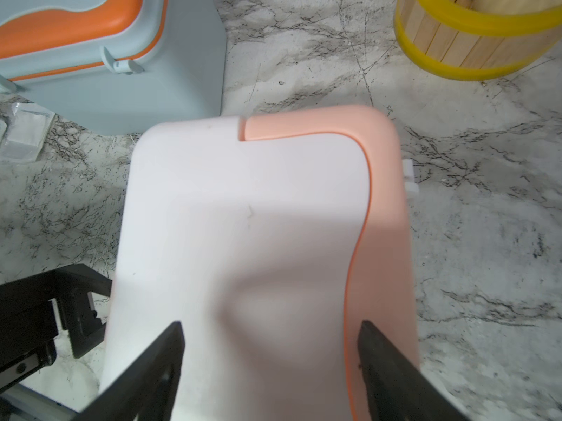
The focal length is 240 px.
What depth would a depth sensor at the camera report for the surface at (253, 373)? A rough figure will do. 0.11m
Please tell me the depth of the surface at (234, 128) as seen from the camera. A rough figure will do. 0.13m
Camera-to-surface at (185, 290) range? A rough figure will do. 0.12m
For this image, is the surface at (227, 246) less than 0.17m away from the camera? Answer yes or no. yes
Which one is less deep in the scene, the surface at (484, 365) or the surface at (374, 149)? the surface at (374, 149)
How far is the surface at (253, 373) away from the surface at (185, 290)? A rough figure will do. 0.05m
Depth reading at the surface at (236, 207)? A rough figure will do. 0.12m
